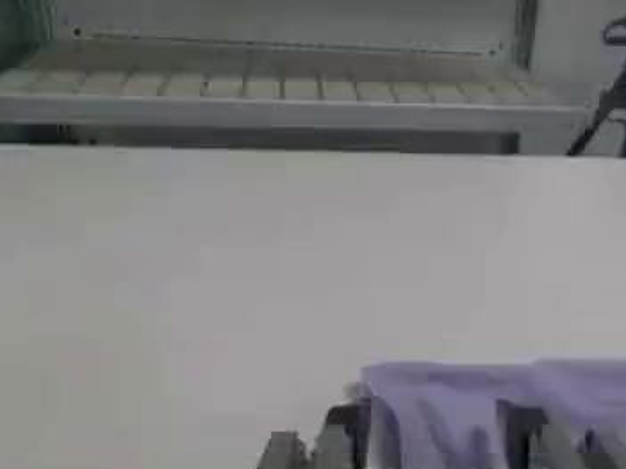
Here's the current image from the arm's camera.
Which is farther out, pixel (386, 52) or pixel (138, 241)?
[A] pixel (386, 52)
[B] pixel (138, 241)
[A] pixel (386, 52)
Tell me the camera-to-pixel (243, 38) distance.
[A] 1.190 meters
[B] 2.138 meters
[A] 1.190 meters
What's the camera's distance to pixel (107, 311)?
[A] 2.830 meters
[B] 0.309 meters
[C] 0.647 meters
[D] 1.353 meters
[B] 0.309 meters
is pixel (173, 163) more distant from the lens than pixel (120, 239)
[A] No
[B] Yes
[B] Yes
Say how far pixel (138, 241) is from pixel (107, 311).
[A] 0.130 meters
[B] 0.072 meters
[B] 0.072 meters
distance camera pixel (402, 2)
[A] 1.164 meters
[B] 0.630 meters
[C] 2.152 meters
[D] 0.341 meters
[A] 1.164 meters
